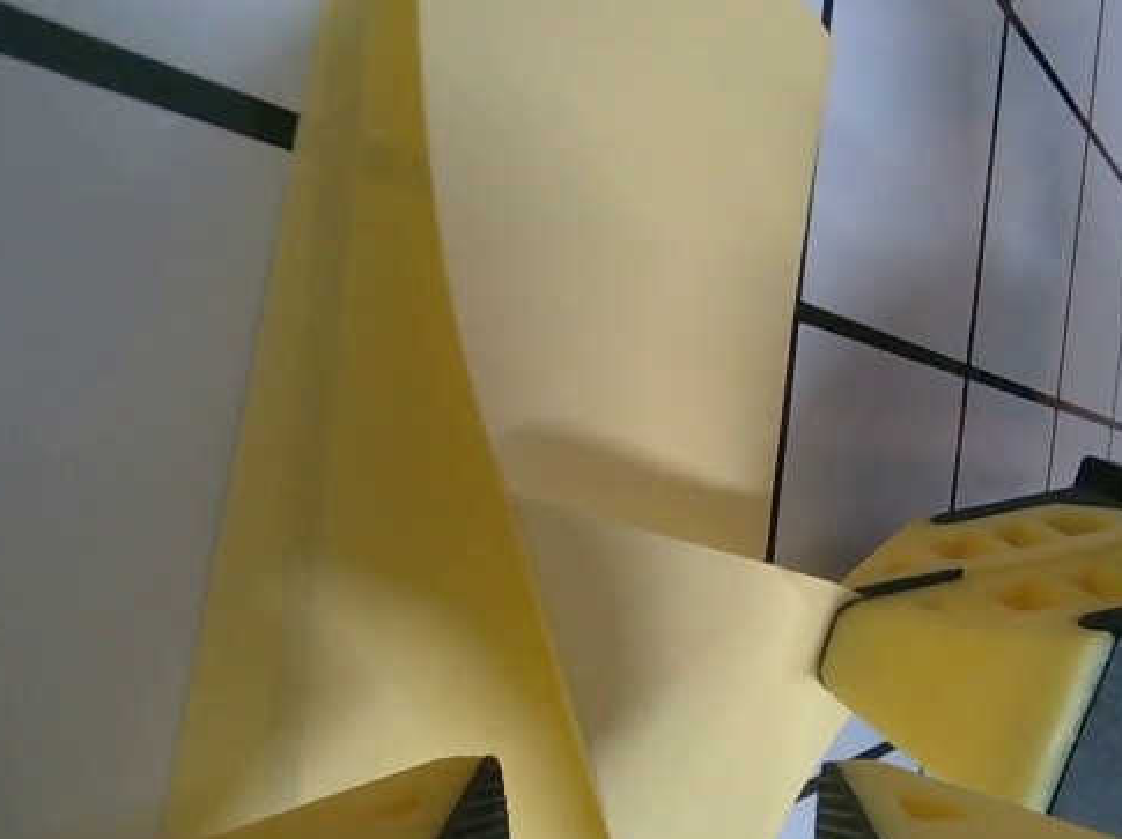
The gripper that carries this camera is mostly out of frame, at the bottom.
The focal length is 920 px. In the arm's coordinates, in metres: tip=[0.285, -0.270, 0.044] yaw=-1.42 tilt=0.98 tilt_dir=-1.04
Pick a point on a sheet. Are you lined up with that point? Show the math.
Sheet: pixel (609, 255)
Spot straight below the gripper: (435, 718)
Offset right in the image ≈ 0.034 m
Offset up in the image ≈ 0.059 m
Image right, in the arm's axes = (cos(yaw), sin(yaw)) = (cos(-1.42), sin(-1.42)) = (0.150, -0.989)
Image up, in the arm's axes = (-sin(yaw), cos(yaw)) = (0.989, 0.150)
Move = offset right × image right + offset up × image up = 0.034 × (0.150, -0.989) + 0.059 × (0.989, 0.150) = (0.063, -0.025) m
Target = tip + move = (0.285, -0.270) + (0.063, -0.025) = (0.348, -0.295) m
Distance to move = √(0.063² + (-0.025)²) = 0.068 m
Lined up (within 0.02 m)? 0.068 ≥ 0.02, so no
